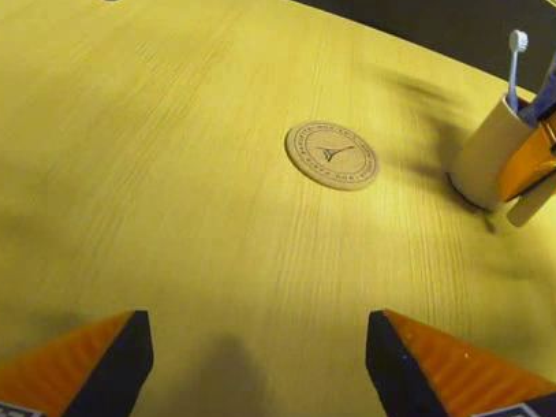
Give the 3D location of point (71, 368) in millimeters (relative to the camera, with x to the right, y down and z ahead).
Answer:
(-59, 56, 111)

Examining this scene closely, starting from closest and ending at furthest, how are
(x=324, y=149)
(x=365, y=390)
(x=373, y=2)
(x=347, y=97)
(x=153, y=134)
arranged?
(x=365, y=390), (x=153, y=134), (x=324, y=149), (x=347, y=97), (x=373, y=2)

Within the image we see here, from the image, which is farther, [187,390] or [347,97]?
[347,97]

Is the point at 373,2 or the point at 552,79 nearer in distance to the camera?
the point at 552,79

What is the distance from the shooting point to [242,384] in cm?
23.0

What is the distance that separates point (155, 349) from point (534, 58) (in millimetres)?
724

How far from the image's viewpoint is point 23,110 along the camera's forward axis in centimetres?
30.2

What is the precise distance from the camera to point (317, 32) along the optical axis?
556mm

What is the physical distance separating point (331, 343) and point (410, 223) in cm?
14.8

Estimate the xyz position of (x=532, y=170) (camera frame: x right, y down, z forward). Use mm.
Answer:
(205, -26, 310)

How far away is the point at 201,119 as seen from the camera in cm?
36.3

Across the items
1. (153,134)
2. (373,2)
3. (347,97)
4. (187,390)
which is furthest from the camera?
(373,2)

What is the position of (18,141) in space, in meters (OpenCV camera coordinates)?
(-0.193, -0.048, 0.282)

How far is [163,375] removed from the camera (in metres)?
0.219

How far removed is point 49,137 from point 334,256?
9.20 inches

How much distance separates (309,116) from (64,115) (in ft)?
0.749

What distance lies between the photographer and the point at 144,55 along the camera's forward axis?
1.308 ft

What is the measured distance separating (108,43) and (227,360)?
0.359 m

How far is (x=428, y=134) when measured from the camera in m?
0.465

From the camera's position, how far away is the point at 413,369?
119 mm

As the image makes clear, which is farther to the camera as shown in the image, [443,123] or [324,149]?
[443,123]

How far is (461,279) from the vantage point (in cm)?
33.3

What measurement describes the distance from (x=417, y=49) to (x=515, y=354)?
54.0 centimetres
